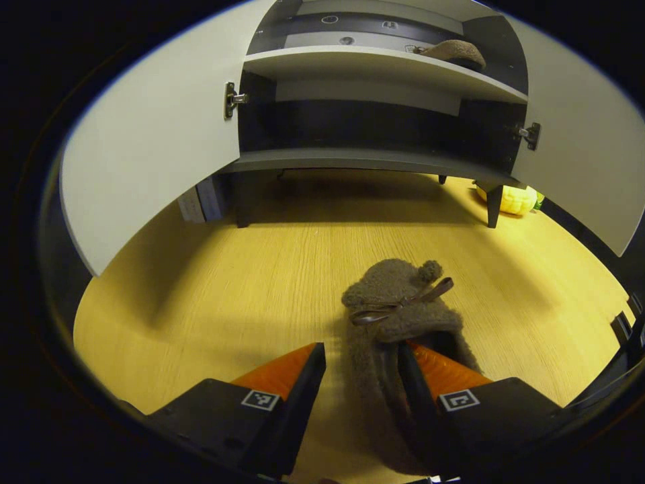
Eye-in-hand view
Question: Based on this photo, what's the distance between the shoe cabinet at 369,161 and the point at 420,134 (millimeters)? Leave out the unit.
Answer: 333

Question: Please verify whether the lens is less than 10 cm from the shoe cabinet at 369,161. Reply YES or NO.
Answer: NO.

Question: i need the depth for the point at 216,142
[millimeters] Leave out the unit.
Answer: 204

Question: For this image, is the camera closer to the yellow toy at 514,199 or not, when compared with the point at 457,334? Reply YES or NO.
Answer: NO.

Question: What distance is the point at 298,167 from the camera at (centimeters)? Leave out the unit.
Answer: 26.5

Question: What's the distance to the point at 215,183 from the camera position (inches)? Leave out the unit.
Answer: 13.7

